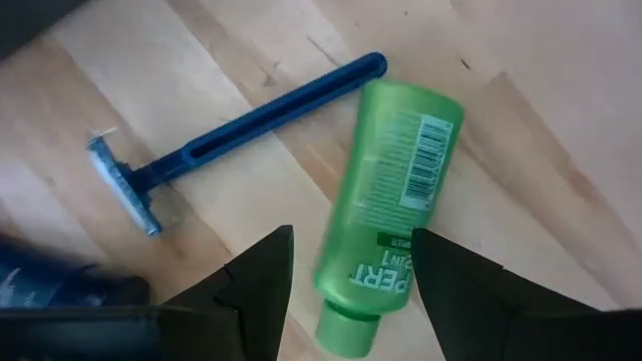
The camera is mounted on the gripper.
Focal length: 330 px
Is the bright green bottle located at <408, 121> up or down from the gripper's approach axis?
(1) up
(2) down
1

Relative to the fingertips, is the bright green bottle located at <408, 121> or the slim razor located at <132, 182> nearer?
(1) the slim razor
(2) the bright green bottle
2

